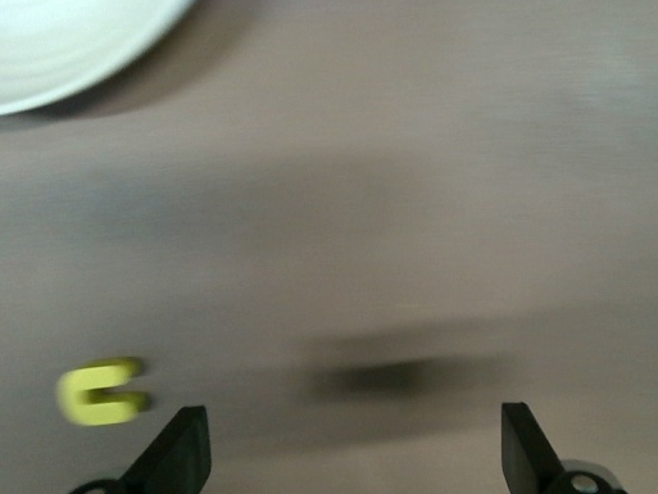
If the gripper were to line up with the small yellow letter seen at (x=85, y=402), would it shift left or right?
I'd say left.
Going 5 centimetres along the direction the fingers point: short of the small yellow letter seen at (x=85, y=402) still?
no
